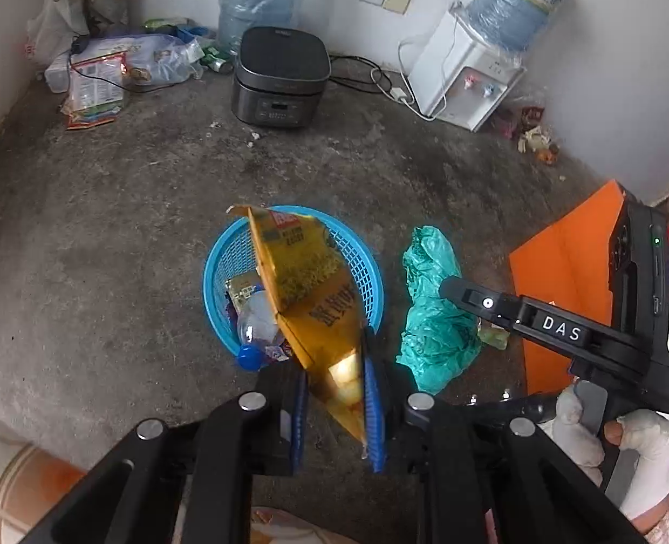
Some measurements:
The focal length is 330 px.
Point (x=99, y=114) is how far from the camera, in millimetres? The depth is 674 mm.
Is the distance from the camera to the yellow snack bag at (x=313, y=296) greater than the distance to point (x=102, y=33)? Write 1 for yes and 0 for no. 0
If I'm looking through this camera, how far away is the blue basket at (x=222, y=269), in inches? It's about 18.1 in away.
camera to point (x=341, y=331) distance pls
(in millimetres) Depth: 110 mm.
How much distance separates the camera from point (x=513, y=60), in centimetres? Close to 79.6 cm.
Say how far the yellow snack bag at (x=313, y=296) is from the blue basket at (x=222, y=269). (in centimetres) About 38.2 cm, straight-line.
